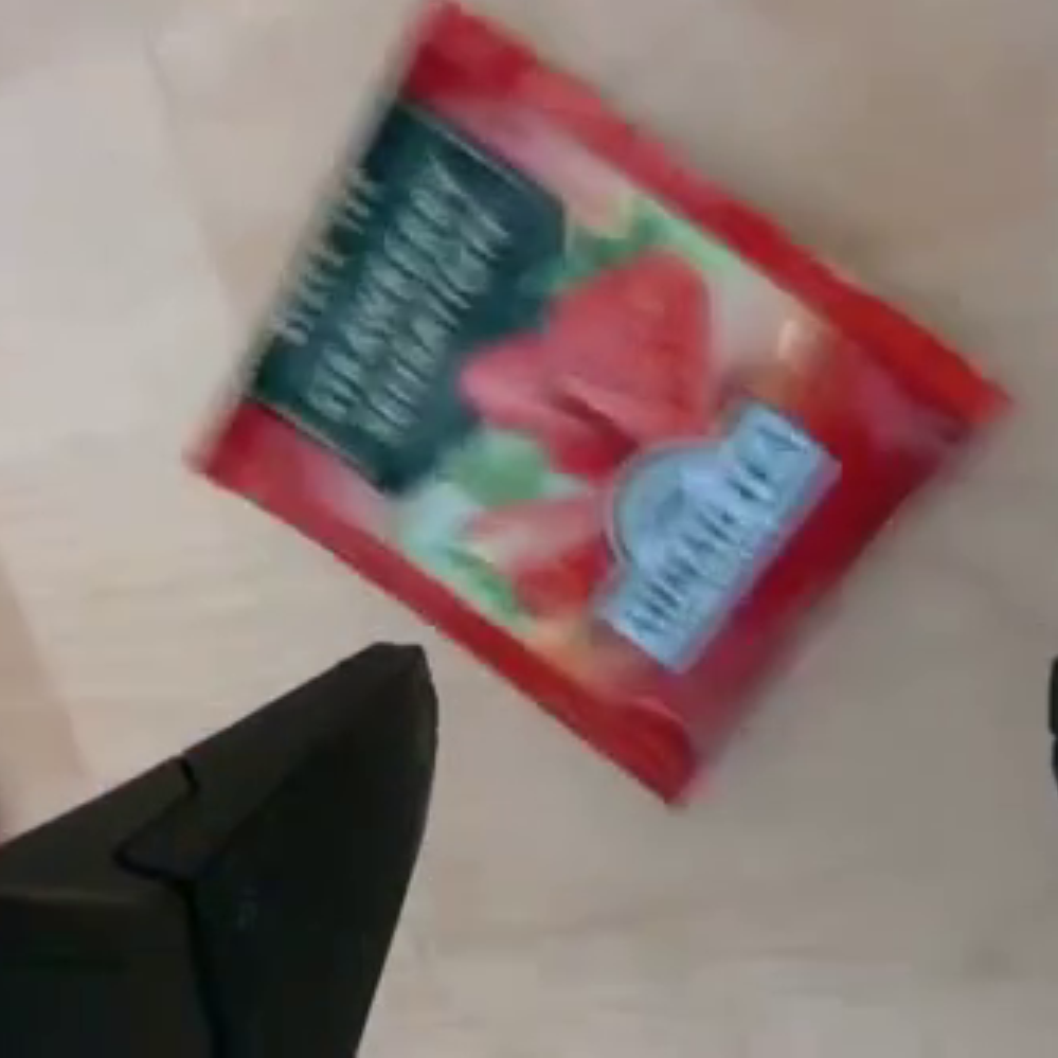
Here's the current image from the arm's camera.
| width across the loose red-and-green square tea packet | 7.5 centimetres. |
